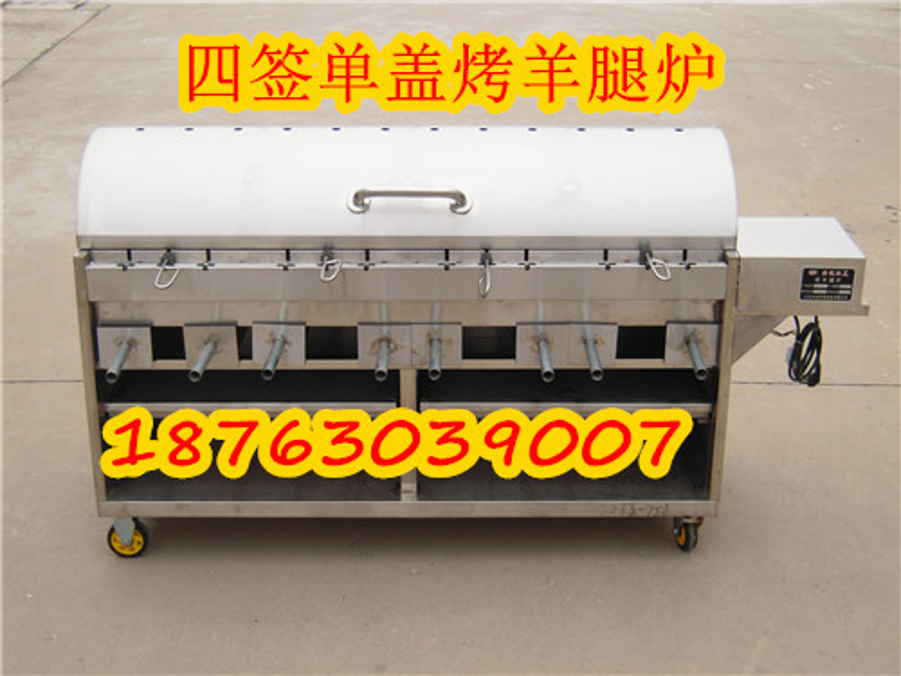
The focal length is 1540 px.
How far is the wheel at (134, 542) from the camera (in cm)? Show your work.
Opposite edges: (106, 538), (149, 538)
True span ≈ 8.9 cm
Apparent span = 149 - 106 = 43 px
Depth = focal length * true span / apparent span = 1540 * 8.9 / 43 = 318.7 cm
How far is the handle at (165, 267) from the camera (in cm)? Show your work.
Opposite edges: (170, 250), (162, 290)
True span ≈ 7.7 cm
Apparent span = sqrt((170 - 162)^2 + (290 - 250)^2) = 41 px
Depth = focal length * true span / apparent span = 1540 * 7.7 / 41 = 289.2 cm
